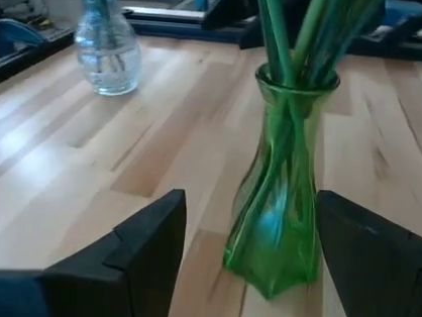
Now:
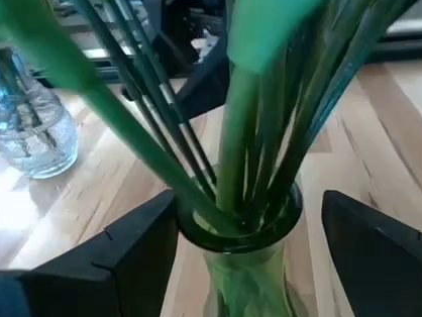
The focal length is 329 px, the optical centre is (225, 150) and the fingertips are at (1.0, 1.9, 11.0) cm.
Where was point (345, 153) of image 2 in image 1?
[363, 118]
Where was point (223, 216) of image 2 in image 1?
[291, 63]
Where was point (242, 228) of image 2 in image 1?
[299, 79]
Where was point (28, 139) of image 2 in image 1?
[103, 58]
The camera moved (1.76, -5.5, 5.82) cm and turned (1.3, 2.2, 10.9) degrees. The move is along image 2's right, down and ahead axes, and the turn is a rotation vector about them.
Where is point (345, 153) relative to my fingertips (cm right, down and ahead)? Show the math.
Same point in image 1: (363, 118)
Lens distortion: small
Corrected for the turn = (363, 118) rotated by (-1.3, -2.2, -10.9) degrees = (340, 102)
Disparity in y = 102 - 153 = -51 px
Pixels from centre = 102 - 150 = -48 px
Depth = (focal length * move down - pixels from centre * move ahead) / disparity = (329 * (-5.5) - (-48) * 5.82) / (-51) = (-1809.5 - (-279.36)) / (-51) = -1530.14 / (-51) = 30.0 cm
Right of the camera = (x - centre x) * depth / focal length = (345 - 225) * 30.0 / 329 = 10.9 cm
Down from the camera = (y - centre y) * depth / focal length = (153 - 150) * 30.0 / 329 = 0.3 cm
Offset = (right, down, depth) - fingertips = (10.9, 0.3, 30.0) - (1.0, 1.9, 11.0) = (9.9, -1.6, 19.0) cm
Would the fingertips close on that exact spot? no
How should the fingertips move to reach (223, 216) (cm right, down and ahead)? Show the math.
Same point in image 1: (291, 63)
Lens distortion: small
Corrected for the turn = (291, 63) rotated by (-1.3, -2.2, -10.9) degrees = (261, 62)
Disparity in y = 62 - 216 = -154 px
Pixels from centre = 62 - 150 = -88 px
Depth = (focal length * move down - pixels from centre * move ahead) / disparity = (329 * (-5.5) - (-88) * 5.82) / (-154) = (-1809.5 - (-512.16)) / (-154) = -1297.34 / (-154) = 8.4 cm
Right of the camera = (x - centre x) * depth / focal length = (223 - 225) * 8.4 / 329 = -0.1 cm
Down from the camera = (y - centre y) * depth / focal length = (216 - 150) * 8.4 / 329 = 1.7 cm
Offset = (right, down, depth) - fingertips = (-0.1, 1.7, 8.4) - (1.0, 1.9, 11.0) = (-1.1, -0.2, -2.6) cm
Would the fingertips close on that exact spot? maybe
